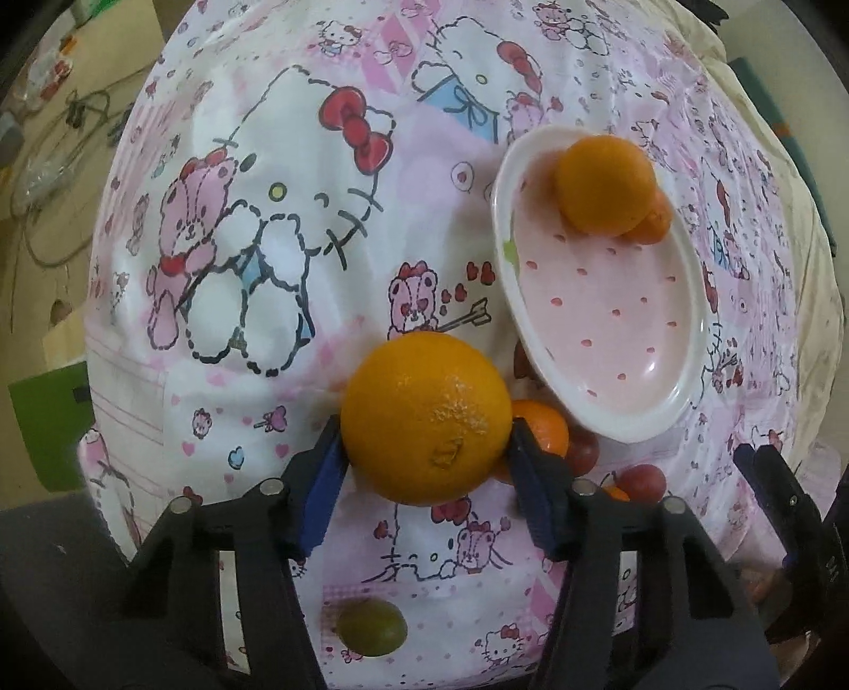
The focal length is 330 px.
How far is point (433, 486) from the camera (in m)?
0.095
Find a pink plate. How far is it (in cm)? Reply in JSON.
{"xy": [685, 296], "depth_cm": 19.2}
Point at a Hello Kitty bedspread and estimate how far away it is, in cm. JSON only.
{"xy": [254, 223], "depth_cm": 10.6}
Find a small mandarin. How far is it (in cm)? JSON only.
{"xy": [656, 223], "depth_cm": 17.0}
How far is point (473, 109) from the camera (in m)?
0.153
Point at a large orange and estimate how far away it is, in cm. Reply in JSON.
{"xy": [426, 417], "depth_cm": 9.2}
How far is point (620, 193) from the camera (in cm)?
13.9
